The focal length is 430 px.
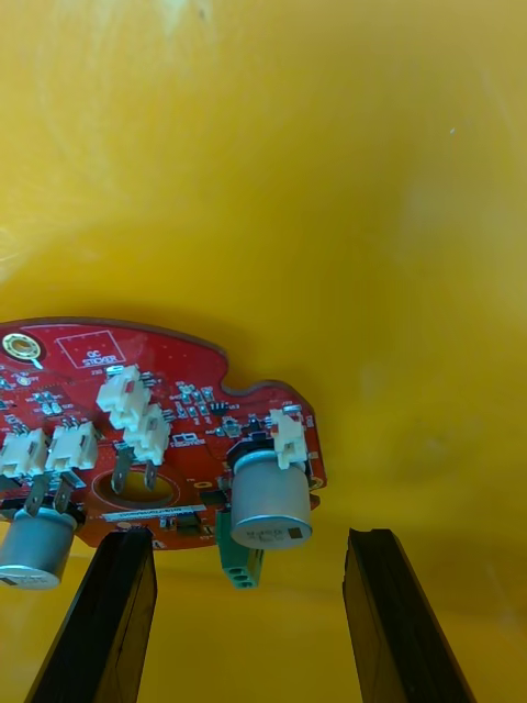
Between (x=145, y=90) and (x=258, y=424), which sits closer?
(x=145, y=90)

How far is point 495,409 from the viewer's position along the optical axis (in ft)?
0.327

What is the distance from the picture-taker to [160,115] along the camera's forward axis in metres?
0.067

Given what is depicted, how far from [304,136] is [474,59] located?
0.087 feet

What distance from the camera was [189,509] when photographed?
11.2cm

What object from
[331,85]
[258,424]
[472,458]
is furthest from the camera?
[472,458]

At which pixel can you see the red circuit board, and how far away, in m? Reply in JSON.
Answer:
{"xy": [166, 375], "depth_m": 0.077}

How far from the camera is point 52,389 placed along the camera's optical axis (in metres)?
0.079

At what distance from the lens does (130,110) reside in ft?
0.219

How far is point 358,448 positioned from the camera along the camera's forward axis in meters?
0.108

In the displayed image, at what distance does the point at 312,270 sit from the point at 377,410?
3.9cm

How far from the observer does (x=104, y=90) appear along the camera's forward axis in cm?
6.5

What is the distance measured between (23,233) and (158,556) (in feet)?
0.348

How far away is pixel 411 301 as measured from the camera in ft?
0.277

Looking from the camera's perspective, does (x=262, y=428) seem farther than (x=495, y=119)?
Yes

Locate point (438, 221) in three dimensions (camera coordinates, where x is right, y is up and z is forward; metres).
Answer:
(0.033, 0.021, 0.076)

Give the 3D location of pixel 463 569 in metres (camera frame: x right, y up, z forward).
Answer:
(0.069, -0.074, 0.139)

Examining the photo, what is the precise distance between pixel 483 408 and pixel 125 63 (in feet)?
0.324
